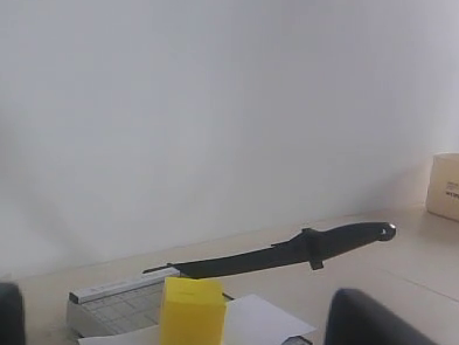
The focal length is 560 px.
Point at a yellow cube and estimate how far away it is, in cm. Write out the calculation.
Location: (193, 303)
Endpoints: (160, 315), (224, 320)
Span in the image = √((224 - 160)² + (320 - 315)²) = 64 px
Actual span ≈ 6.5 cm
Depth = focal length · actual span / span in the image = 560 · 6.5 / 64 = 56.9 cm
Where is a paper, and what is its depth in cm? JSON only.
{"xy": [258, 326], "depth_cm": 65.8}
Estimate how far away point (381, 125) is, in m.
1.25
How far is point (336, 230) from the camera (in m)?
0.60
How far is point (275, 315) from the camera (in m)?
0.68
